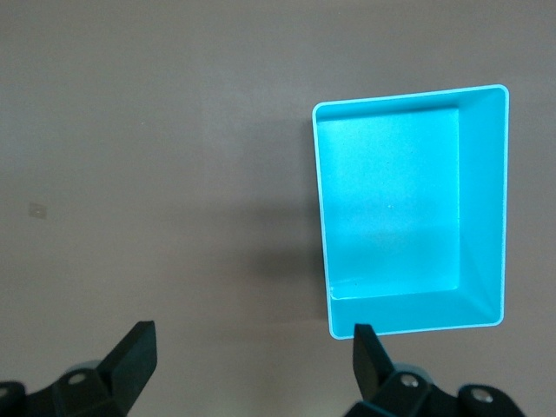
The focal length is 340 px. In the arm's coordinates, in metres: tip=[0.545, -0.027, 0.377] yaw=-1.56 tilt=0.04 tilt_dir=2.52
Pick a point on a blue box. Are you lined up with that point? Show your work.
Blue box: pixel (412, 165)
Spot straight below the gripper: (277, 211)
Gap right in the picture ≈ 0.211 m
Gap up in the picture ≈ 0.072 m
Picture right, in the arm's axes = (cos(yaw), sin(yaw)) = (cos(-1.56), sin(-1.56)) = (0.011, -1.000)
Picture up, in the arm's axes = (-sin(yaw), cos(yaw)) = (1.000, 0.011)
Move = gap right × picture right + gap up × picture up = 0.211 × (0.011, -1.000) + 0.072 × (1.000, 0.011) = (0.074, -0.210) m
Goal = tip + move = (0.545, -0.027) + (0.074, -0.210) = (0.619, -0.237) m
Length of the move = √(0.074² + (-0.210)²) = 0.223 m
Lined up (within 0.02 m)? 0.223 ≥ 0.02, so no
